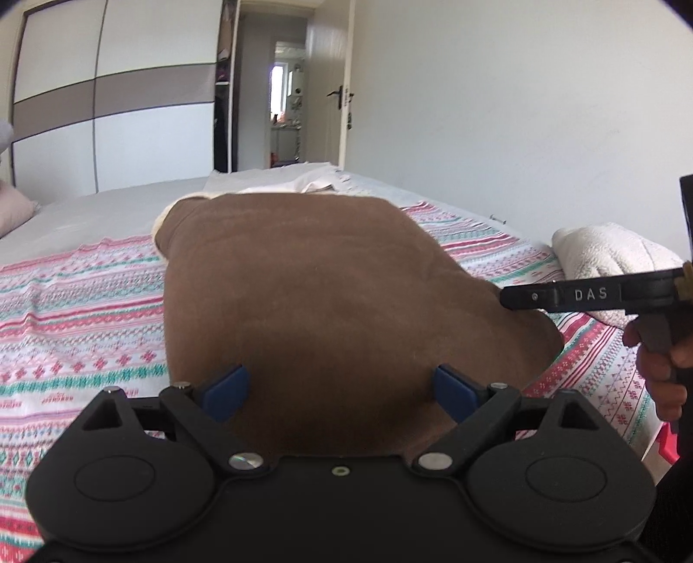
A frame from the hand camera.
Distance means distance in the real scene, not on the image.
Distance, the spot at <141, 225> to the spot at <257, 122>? About 334.1 cm.
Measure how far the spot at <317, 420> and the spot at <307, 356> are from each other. About 3.6 cm.
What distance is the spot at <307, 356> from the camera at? About 16.6 cm.
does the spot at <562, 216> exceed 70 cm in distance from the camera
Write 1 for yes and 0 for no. 1
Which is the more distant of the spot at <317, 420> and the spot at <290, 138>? The spot at <290, 138>.
